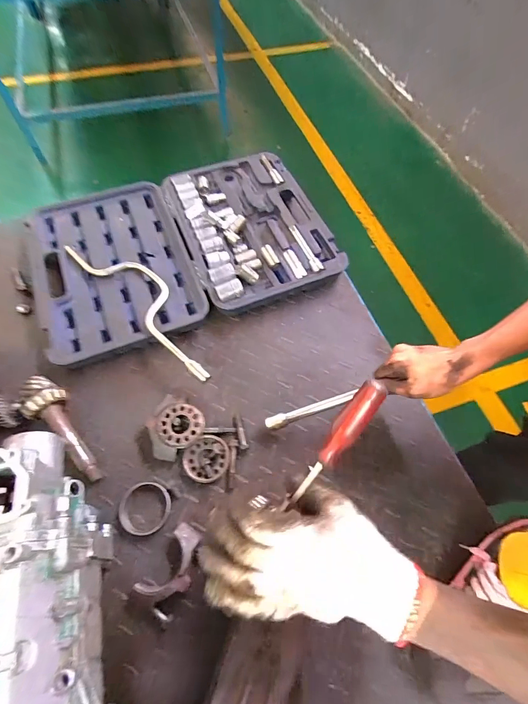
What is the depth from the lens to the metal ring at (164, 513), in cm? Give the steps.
Opposite edges: (143, 481), (143, 537)
True size across the view ≈ 7.9 cm
Apparent size = 537 - 481 = 56 px
Focal length ≈ 340 px
Depth = focal length * true size / apparent size = 340 * 7.9 / 56 = 48.0 cm
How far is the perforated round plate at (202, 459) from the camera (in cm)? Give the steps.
Opposite edges: (205, 434), (205, 484)
True size across the view ≈ 7.6 cm
Apparent size = 484 - 434 = 50 px
Depth = focal length * true size / apparent size = 340 * 7.6 / 50 = 51.7 cm
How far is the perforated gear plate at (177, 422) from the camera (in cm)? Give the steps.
Opposite edges: (155, 425), (205, 425)
True size across the view ≈ 7.8 cm
Apparent size = 205 - 155 = 50 px
Depth = focal length * true size / apparent size = 340 * 7.8 / 50 = 53.0 cm
